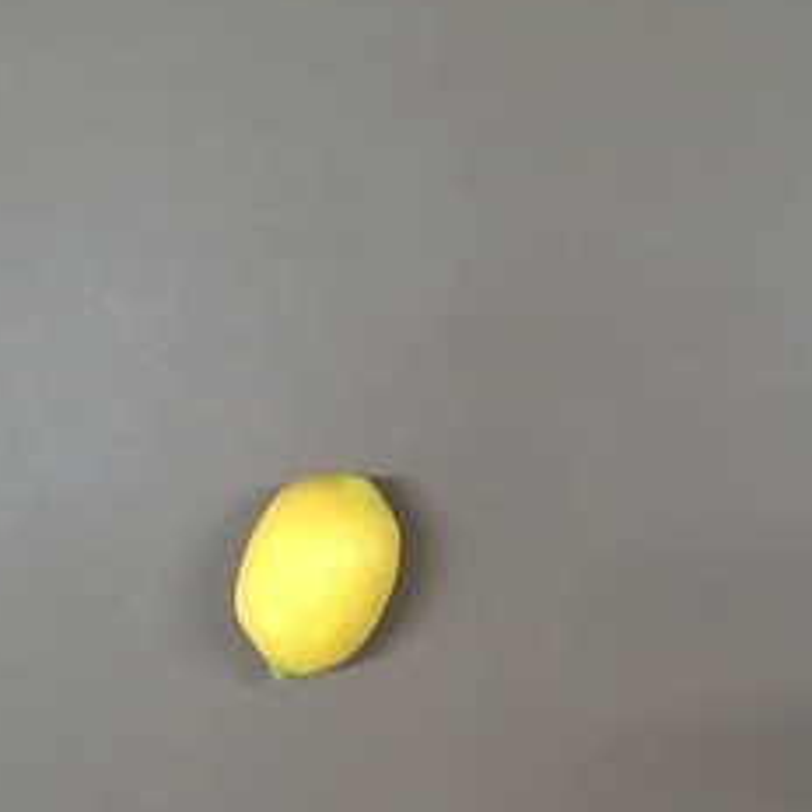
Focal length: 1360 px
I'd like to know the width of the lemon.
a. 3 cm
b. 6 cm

b. 6 cm

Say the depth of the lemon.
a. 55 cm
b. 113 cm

a. 55 cm

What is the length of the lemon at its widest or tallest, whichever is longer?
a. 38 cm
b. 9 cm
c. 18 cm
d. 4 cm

b. 9 cm

